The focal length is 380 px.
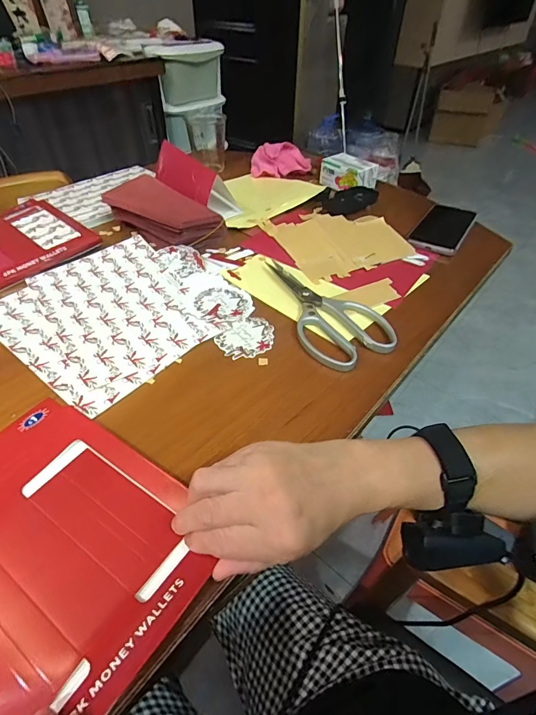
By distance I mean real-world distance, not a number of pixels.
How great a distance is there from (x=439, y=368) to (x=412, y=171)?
1.303 metres

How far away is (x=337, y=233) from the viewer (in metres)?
0.606

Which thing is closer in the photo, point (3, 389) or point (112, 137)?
point (3, 389)

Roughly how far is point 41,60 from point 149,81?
330 mm

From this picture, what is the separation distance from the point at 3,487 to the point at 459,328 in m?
1.440

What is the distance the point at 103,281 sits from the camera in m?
0.518

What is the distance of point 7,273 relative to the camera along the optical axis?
50.9 cm

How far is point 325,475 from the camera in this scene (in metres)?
0.270

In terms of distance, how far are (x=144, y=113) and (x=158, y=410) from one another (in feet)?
4.504

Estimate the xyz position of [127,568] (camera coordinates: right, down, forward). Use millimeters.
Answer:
(-101, 152, 271)

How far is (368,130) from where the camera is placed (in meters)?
2.045

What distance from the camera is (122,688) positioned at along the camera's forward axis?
212mm

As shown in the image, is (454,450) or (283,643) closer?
(454,450)

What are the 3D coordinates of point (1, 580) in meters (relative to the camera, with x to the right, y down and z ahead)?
(-0.189, 0.159, 0.265)

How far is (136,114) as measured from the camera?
1.343m

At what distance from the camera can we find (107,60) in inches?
45.68

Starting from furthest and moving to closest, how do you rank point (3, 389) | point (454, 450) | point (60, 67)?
point (60, 67) > point (3, 389) > point (454, 450)

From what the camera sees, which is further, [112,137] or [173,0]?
[173,0]

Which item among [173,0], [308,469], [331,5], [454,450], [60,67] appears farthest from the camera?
[331,5]

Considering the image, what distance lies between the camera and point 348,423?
36.9 centimetres

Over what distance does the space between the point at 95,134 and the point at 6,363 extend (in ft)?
3.969

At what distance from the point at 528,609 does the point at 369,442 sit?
0.272 meters

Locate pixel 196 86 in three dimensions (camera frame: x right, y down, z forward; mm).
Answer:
(-270, -1018, 1453)
